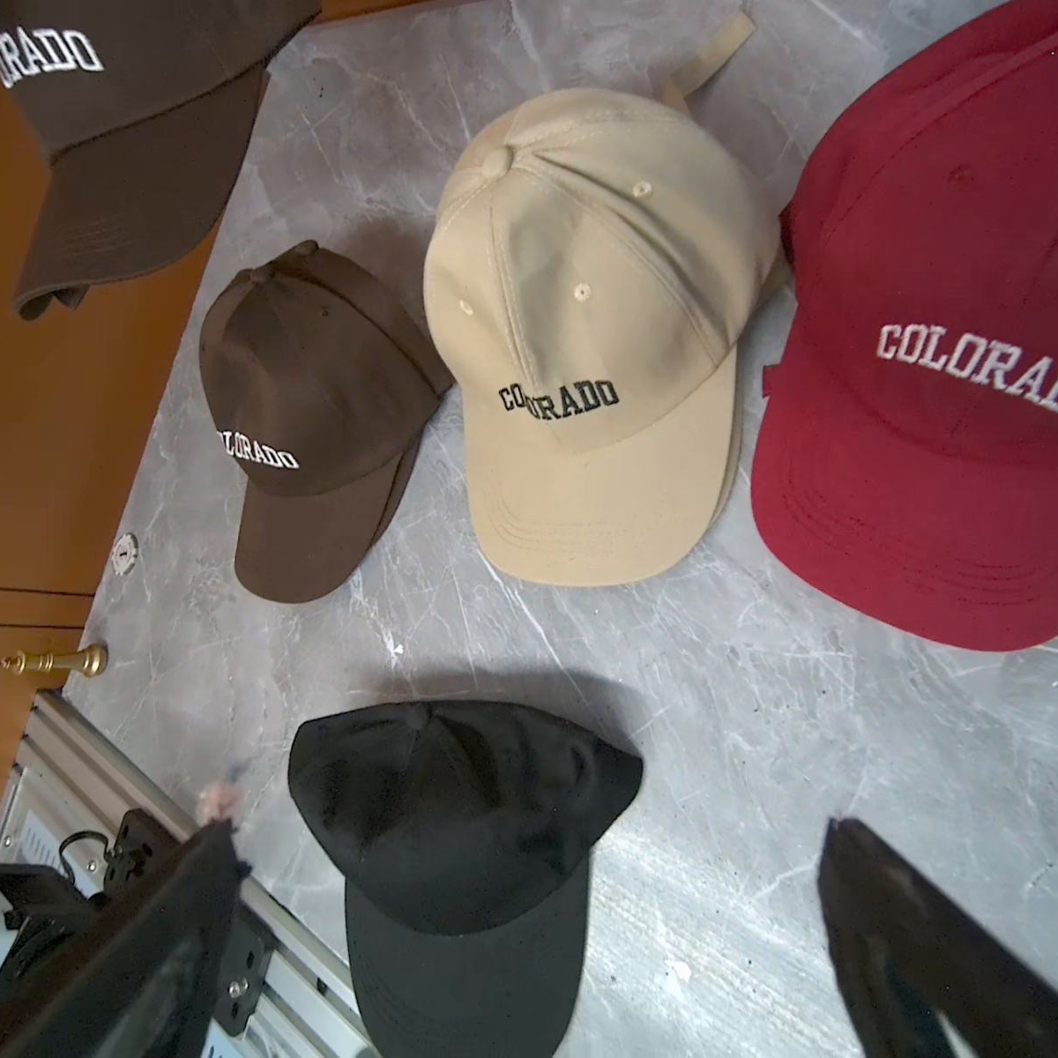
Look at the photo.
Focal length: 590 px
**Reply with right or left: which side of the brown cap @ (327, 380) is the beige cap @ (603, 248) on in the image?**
right

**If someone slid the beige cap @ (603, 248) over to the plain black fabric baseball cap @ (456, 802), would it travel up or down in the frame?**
down

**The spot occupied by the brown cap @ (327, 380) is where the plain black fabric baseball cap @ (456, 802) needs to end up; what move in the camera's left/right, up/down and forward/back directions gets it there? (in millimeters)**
93 left / 221 up / 78 forward

